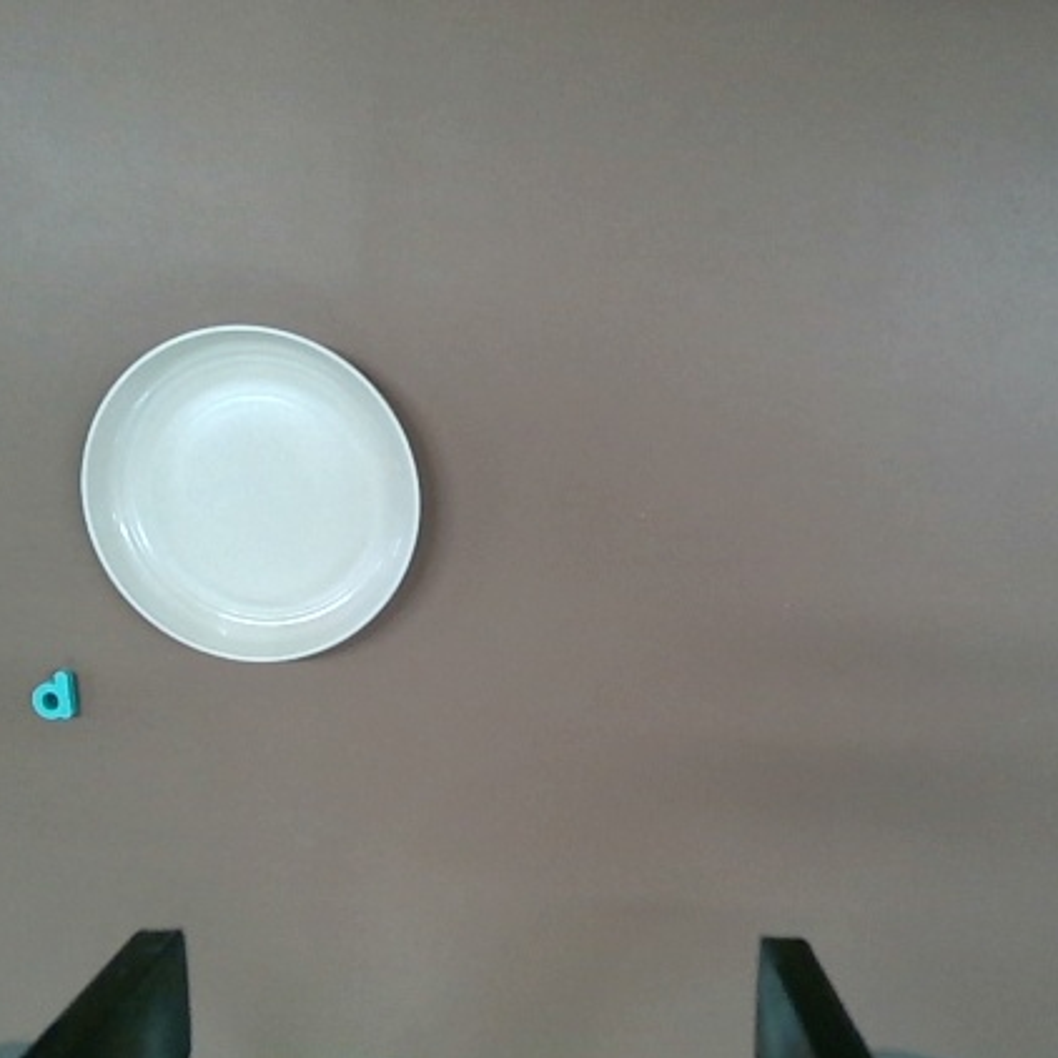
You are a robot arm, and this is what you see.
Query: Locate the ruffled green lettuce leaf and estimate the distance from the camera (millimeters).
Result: The camera can't see the ruffled green lettuce leaf from here.
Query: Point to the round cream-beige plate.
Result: (x=251, y=495)
